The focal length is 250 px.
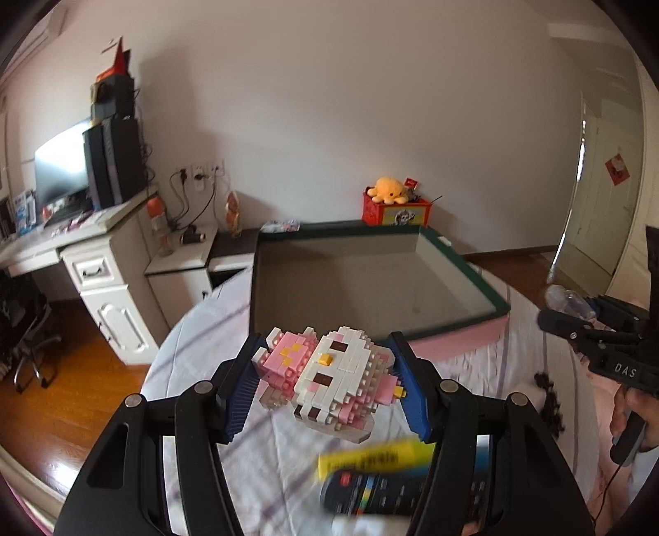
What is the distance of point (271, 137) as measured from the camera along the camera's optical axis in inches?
43.18

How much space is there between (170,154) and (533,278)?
2798 millimetres

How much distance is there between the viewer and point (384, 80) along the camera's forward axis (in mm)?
1038

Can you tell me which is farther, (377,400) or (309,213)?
(309,213)

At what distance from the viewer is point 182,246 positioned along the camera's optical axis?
1.051 meters

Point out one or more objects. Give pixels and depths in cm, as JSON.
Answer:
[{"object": "open box", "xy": [466, 268], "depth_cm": 30.7}]

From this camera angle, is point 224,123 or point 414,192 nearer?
point 224,123

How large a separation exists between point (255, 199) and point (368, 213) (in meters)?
0.603

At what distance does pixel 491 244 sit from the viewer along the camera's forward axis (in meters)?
1.814

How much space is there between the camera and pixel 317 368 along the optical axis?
87mm

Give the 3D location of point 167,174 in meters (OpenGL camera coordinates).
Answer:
(-0.797, 0.493, -1.046)

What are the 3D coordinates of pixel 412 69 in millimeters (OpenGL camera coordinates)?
(495, 1123, -1019)

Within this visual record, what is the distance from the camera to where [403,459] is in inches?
5.78

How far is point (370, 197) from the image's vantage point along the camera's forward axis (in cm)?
124.9

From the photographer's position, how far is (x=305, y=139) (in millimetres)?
1140

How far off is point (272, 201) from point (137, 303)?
822 mm

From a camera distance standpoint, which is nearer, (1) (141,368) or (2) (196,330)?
(2) (196,330)

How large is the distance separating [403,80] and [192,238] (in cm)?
138.1
